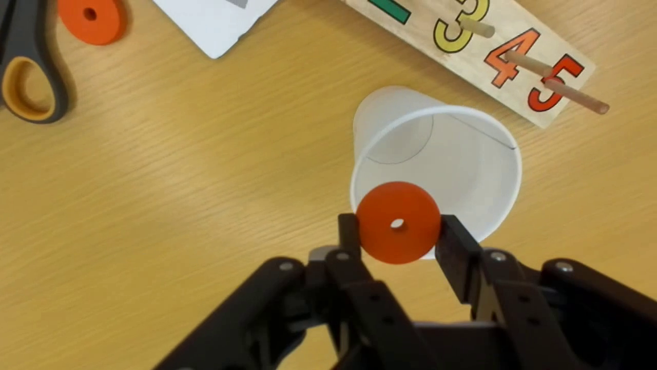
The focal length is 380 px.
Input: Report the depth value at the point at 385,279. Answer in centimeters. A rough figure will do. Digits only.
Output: 34
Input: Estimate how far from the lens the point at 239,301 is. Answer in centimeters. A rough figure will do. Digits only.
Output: 10
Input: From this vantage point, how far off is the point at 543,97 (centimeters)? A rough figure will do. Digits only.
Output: 27
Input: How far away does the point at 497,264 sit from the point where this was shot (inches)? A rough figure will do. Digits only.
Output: 5
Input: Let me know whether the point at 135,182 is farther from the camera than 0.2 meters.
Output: yes
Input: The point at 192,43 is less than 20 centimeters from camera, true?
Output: no
